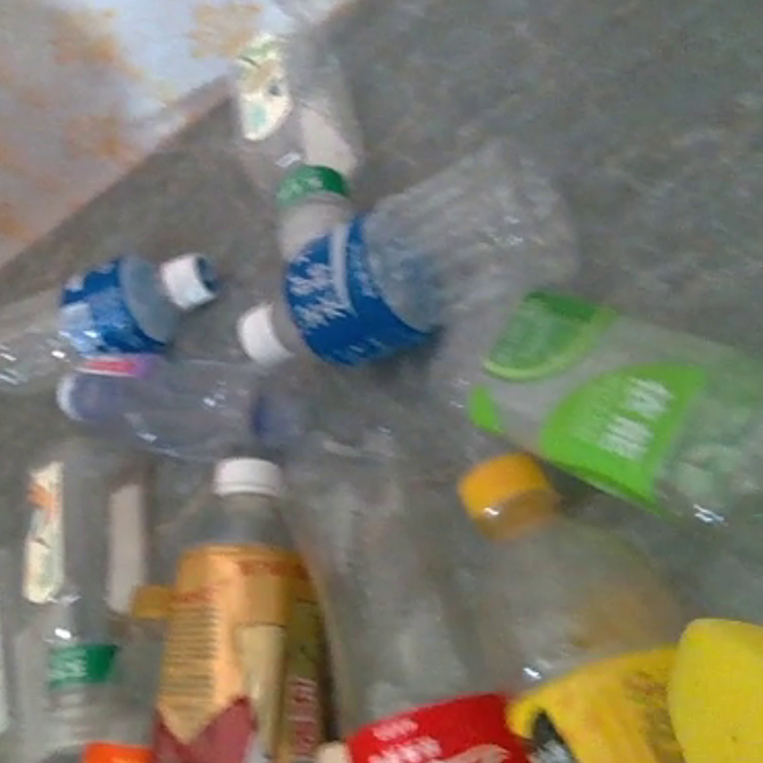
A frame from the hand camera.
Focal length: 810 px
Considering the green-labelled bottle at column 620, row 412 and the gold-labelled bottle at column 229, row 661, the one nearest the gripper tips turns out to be the green-labelled bottle.
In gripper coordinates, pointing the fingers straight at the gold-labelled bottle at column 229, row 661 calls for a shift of 1.6 cm left and 17.6 cm down.
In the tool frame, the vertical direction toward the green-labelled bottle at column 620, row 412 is down.
